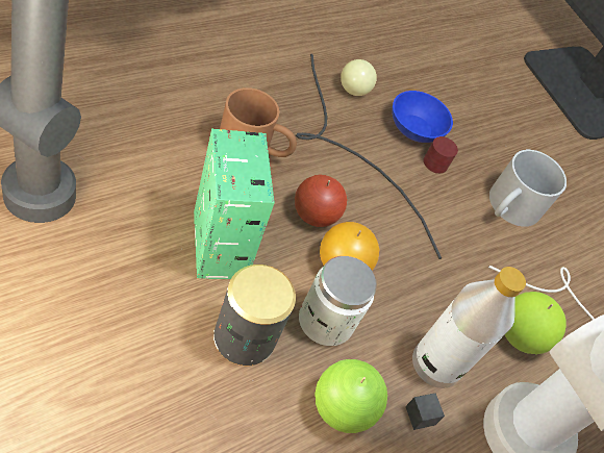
From where the picture was taken, the spot at <197, 233> is about 91.1 cm away.
Between the bowl at <421, 116> and the cube at <424, 410>, the distance is 52.0 cm.
Given the cube at <424, 410> and the ball at <358, 77>, the farther one from the lens is the ball.
The segment joining the ball at <358, 77> and the spot at <197, 233> has a length of 38.6 cm.
